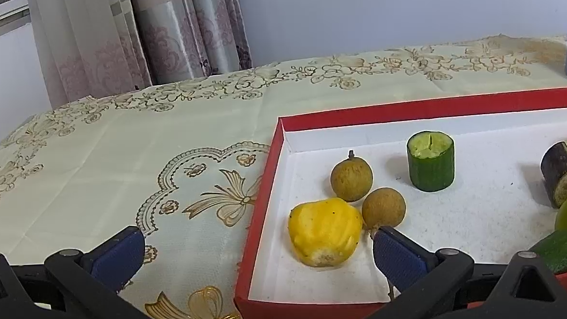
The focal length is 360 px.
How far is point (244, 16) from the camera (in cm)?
124.8
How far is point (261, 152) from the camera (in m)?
0.331
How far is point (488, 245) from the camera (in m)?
0.181
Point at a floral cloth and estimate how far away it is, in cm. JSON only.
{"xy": [70, 169], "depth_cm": 37.9}
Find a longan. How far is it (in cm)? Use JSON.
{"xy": [383, 207], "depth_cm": 20.7}
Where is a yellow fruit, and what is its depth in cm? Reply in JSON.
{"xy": [324, 225], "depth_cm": 19.9}
